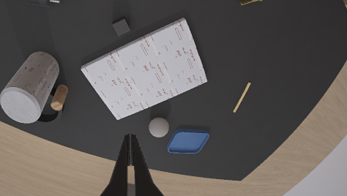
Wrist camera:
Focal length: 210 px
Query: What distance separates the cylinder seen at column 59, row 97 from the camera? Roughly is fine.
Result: It's roughly 32 centimeters from the lens.
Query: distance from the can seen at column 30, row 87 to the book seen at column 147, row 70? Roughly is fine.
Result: Somewhere around 20 centimeters.
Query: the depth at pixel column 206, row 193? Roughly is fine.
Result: It's roughly 259 centimeters from the lens.
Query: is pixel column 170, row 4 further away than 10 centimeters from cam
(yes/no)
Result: yes
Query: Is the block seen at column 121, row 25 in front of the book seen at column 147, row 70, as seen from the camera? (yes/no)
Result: yes
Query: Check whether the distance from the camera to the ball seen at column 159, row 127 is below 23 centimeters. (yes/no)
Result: no
